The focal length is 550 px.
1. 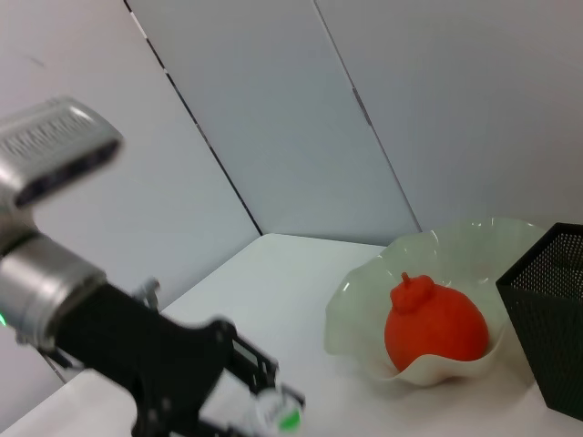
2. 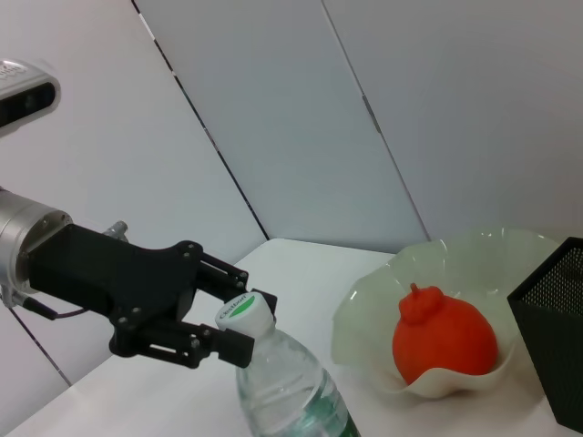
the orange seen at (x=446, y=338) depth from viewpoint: 0.439m
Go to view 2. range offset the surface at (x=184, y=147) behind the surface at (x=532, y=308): 0.590m
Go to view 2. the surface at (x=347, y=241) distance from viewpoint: 0.809m
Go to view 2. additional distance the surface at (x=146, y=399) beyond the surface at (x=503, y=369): 0.289m
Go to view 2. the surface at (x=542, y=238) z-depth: 0.484m
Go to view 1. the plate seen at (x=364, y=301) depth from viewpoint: 0.557m
